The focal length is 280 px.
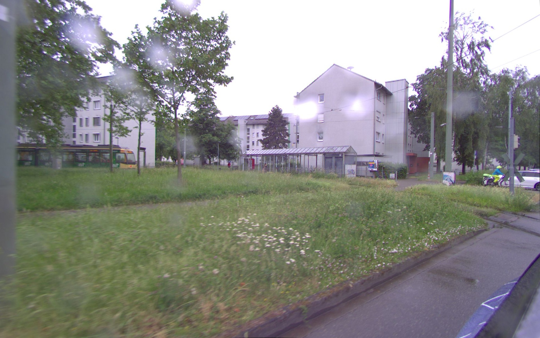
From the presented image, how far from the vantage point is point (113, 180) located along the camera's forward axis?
47.6ft

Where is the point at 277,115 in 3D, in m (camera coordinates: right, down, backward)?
(2.92, -12.87, -74.22)

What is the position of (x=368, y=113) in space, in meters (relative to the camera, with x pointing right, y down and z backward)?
(13.03, -6.47, -35.56)

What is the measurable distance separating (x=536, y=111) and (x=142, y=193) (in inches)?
2147

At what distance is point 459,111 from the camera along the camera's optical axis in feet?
98.4

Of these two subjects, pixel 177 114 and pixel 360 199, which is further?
pixel 177 114

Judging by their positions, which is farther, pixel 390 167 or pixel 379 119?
pixel 379 119

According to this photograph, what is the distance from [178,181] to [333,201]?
9.19 metres

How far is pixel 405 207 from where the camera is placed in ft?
20.5

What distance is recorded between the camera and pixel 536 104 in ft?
140

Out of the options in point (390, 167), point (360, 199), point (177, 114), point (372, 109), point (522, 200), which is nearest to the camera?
point (360, 199)

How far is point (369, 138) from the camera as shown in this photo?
35810mm

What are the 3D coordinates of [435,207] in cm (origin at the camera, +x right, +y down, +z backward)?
(434, 104, -718)

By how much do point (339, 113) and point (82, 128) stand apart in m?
42.8

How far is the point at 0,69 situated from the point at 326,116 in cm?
3877

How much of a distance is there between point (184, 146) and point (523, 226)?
3987 cm

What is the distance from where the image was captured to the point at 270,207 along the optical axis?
21.4 ft

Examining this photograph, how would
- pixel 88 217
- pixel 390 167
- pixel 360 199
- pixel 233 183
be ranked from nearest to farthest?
pixel 88 217 < pixel 360 199 < pixel 233 183 < pixel 390 167

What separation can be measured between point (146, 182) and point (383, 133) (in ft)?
109

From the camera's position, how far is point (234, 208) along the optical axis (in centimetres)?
680

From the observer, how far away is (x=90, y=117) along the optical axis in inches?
1867

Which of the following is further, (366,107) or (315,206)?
(366,107)

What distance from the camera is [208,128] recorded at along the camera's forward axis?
45989 millimetres
